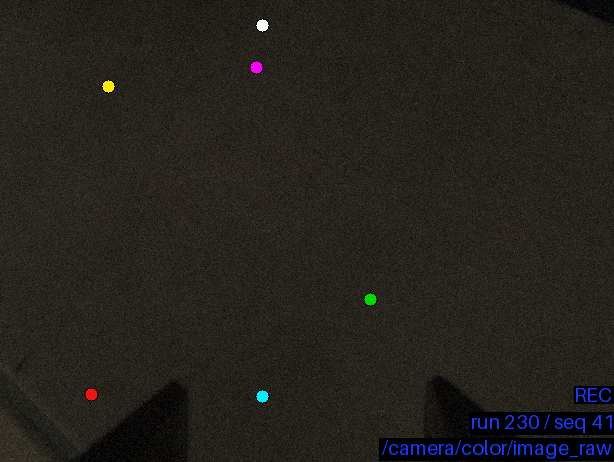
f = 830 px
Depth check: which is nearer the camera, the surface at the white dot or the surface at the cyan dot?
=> The surface at the cyan dot.
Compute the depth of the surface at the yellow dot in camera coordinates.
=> 15.5 inches.
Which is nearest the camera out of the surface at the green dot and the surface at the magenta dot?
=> The surface at the green dot.
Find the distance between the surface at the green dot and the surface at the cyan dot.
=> 2.1 inches.
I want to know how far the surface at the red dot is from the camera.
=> 13.4 inches.
